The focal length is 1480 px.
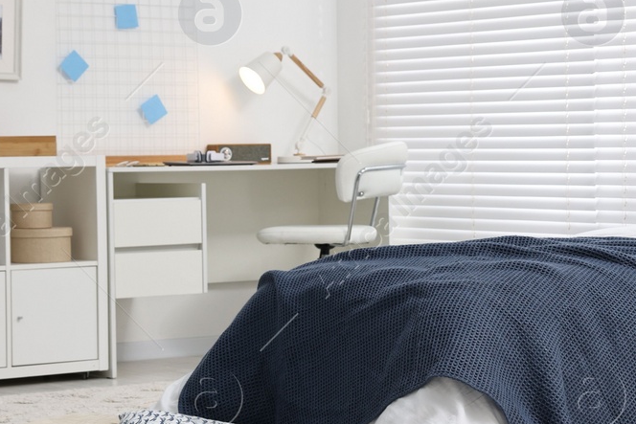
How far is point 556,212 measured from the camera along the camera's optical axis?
19.2 ft

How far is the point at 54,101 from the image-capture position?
5.97 m

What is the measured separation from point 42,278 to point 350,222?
3.72 feet

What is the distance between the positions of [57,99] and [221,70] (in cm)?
78

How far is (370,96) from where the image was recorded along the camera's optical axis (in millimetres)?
6648

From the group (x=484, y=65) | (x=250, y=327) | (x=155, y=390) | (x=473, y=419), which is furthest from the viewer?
(x=484, y=65)

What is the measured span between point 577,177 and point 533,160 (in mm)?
260

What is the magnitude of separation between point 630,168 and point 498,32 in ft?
3.09

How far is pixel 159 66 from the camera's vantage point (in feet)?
20.5

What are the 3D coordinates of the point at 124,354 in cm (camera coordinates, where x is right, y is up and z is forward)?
(-79, -59, 616)

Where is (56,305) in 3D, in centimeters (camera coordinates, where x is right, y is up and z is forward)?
(-95, -34, 548)

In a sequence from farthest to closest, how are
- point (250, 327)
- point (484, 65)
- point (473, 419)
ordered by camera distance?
point (484, 65) → point (250, 327) → point (473, 419)

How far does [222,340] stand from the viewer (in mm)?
3747

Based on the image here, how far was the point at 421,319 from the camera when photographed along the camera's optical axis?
322cm

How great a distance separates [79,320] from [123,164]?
2.12ft

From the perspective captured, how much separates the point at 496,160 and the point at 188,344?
1.52 meters

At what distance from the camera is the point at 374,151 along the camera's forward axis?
5.47 m

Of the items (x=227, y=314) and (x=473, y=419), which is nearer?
(x=473, y=419)

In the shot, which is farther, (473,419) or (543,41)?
(543,41)

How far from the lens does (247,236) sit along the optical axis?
21.3 feet

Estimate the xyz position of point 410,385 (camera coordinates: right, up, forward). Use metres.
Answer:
(0.20, -0.37, 3.15)

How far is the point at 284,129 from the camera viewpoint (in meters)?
6.59

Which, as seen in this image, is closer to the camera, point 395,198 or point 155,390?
point 155,390
